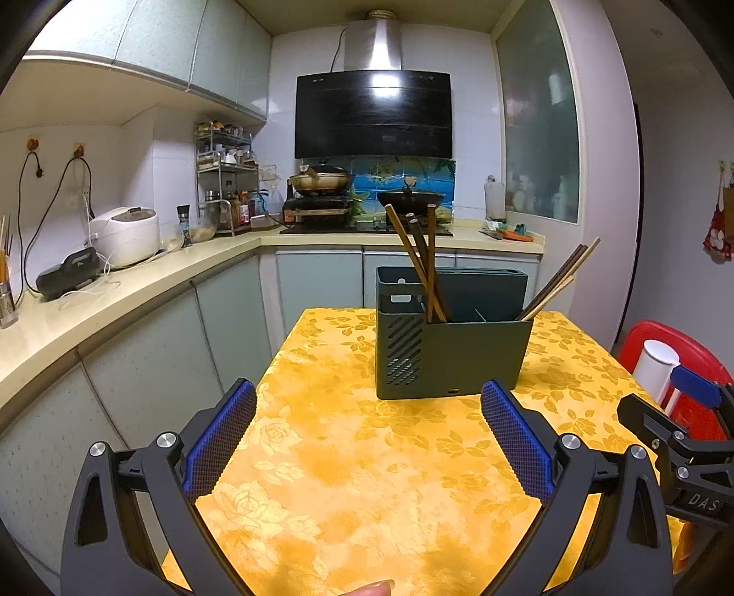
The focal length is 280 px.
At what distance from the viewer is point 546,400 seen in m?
0.335

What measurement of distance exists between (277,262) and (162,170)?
0.683m

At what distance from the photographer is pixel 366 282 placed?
44.81 inches

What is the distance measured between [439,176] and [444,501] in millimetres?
1574

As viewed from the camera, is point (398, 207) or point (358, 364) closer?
point (358, 364)

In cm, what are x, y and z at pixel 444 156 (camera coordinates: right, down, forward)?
(40.9, -77.7, 130.3)

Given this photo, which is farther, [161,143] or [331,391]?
[161,143]

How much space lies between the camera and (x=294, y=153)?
134.9cm

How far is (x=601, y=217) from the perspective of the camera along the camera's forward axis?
68.3cm

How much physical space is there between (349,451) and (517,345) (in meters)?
0.252

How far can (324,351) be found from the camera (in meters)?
0.487

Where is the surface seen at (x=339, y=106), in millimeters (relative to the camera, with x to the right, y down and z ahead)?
(-144, -1053, 1234)

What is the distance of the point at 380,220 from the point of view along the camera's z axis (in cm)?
150.7

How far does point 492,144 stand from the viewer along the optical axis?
1.337 meters

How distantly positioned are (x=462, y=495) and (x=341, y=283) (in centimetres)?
98.7

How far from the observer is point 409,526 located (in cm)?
19.3

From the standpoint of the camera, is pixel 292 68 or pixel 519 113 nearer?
pixel 519 113

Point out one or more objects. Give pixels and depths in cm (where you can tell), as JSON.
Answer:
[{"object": "kitchen counter", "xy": [138, 294], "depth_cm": 48.0}, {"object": "black range hood", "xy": [374, 115], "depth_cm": 124.3}, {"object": "yellow floral tablecloth", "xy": [367, 459], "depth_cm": 27.3}, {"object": "white rice cooker", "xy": [124, 236]}, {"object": "dark green utensil holder", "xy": [452, 355], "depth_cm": 34.2}]
